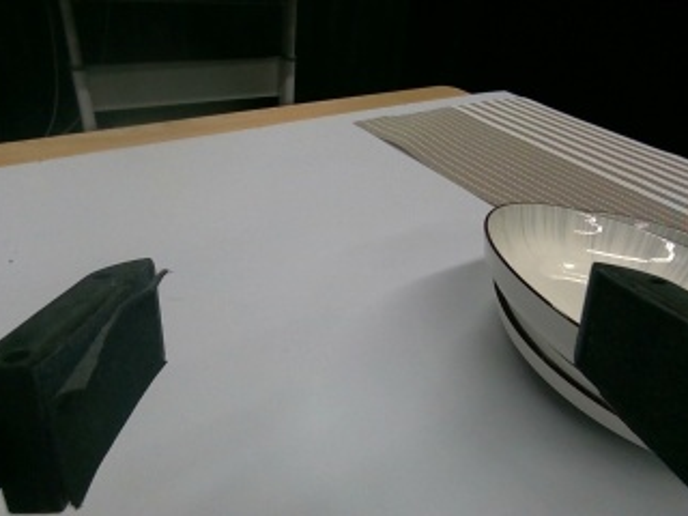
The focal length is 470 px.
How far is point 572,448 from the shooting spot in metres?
0.21

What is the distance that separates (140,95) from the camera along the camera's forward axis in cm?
154.9

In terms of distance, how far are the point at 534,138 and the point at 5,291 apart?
50.8 centimetres

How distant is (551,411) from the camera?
8.99 inches

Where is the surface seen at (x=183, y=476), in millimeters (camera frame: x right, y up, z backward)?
(-63, -85, -179)

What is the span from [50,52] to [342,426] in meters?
1.58

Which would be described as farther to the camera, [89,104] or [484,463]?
[89,104]

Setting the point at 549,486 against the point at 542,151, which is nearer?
the point at 549,486

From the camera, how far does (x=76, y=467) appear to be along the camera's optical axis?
6.4cm

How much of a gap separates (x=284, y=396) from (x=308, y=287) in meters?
0.08

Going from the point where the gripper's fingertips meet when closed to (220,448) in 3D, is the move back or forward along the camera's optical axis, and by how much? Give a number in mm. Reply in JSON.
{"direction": "forward", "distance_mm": 77}

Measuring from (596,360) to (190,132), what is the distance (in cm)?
45.9

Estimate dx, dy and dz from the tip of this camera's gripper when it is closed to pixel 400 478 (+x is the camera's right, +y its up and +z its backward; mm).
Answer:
(18, -83, -78)

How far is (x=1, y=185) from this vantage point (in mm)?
332

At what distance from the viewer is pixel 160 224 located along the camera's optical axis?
315mm

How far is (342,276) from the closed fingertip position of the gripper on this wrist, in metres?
0.18

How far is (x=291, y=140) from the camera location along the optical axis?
1.482ft

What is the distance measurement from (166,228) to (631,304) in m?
0.29

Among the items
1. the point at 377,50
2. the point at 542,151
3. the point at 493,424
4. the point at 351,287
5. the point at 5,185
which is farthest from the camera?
the point at 377,50

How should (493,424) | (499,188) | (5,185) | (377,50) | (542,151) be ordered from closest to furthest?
1. (493,424)
2. (5,185)
3. (499,188)
4. (542,151)
5. (377,50)

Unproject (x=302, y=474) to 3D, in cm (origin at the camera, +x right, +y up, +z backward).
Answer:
(-1.7, -8.7, -18.7)

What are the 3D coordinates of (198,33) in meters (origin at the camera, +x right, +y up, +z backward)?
(-0.490, 0.759, -1.550)

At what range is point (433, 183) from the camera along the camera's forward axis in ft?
1.35

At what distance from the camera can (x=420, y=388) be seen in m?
0.23

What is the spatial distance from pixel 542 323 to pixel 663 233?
6.48 inches

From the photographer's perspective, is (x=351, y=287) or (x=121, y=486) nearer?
(x=121, y=486)

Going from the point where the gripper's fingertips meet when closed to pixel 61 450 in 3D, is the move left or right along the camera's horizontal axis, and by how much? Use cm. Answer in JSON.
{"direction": "left", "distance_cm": 4.3}
